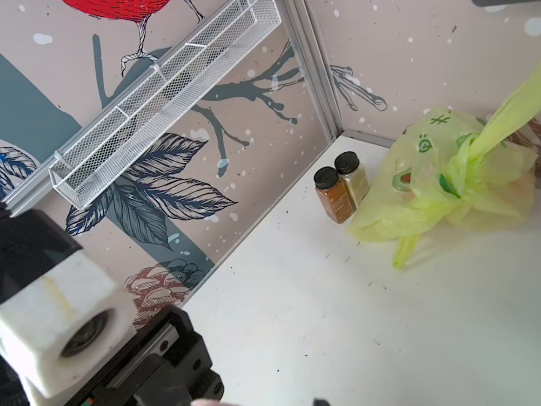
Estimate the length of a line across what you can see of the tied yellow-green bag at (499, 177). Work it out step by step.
True size ≈ 13.9 cm
Edges: (464, 113), (523, 219)
Size in pixels = √((523 − 464)² + (219 − 113)²) = 121 px
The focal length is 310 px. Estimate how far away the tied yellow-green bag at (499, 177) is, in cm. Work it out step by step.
Depth = focal length × true size / size in pixels = 310 × 13.9 / 121 = 35.6 cm
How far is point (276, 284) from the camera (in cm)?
62.4
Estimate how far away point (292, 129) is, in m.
0.781
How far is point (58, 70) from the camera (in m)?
0.493
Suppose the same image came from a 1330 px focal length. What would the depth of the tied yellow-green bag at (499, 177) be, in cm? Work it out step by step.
Depth = focal length × true size / size in pixels = 1330 × 13.9 / 121 = 152.8 cm
